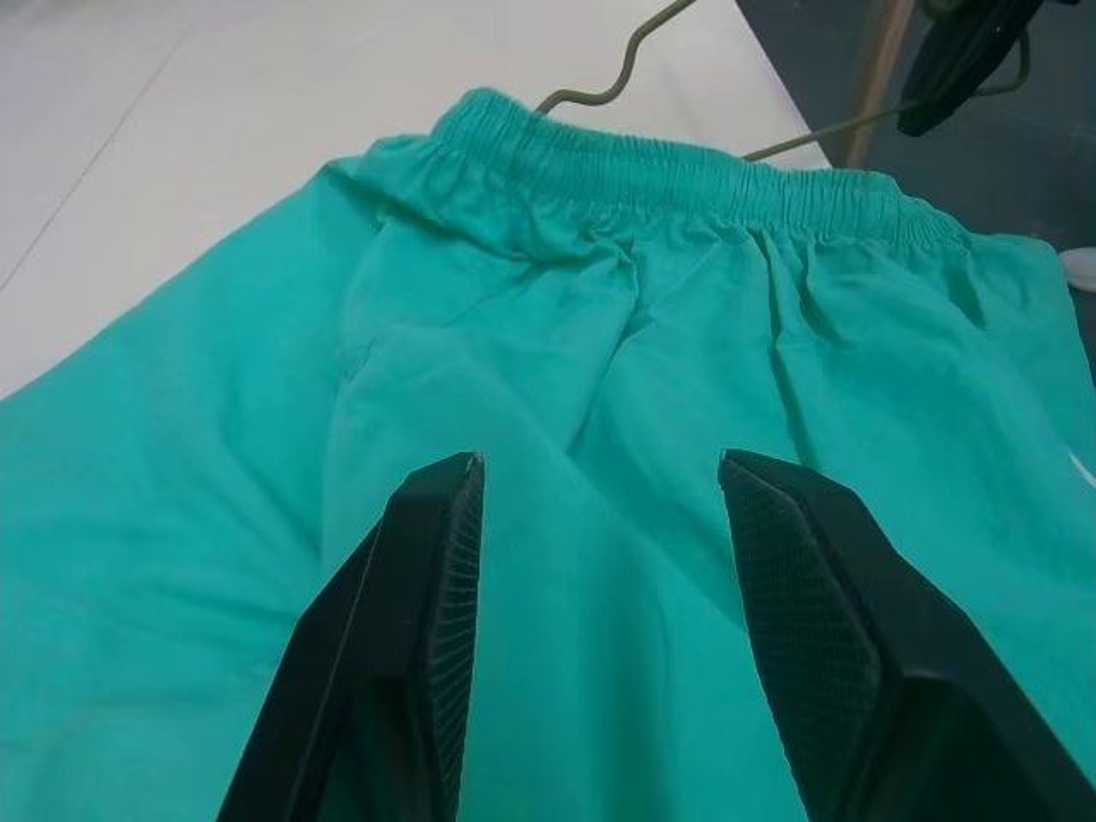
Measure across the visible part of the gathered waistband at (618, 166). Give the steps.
True span ≈ 18.7 cm
Endpoints: (436, 127), (956, 239)
Apparent span = √((956 - 436)² + (239 - 127)²) = 532 px
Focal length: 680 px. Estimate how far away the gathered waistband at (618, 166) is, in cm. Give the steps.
Distance from the camera = focal length · true span / apparent span = 680 · 18.7 / 532 = 23.9 cm
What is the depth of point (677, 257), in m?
0.24
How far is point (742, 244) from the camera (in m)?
0.24
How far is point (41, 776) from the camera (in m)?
0.14
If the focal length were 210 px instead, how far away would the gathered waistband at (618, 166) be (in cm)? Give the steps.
Distance from the camera = focal length · true span / apparent span = 210 · 18.7 / 532 = 7.4 cm
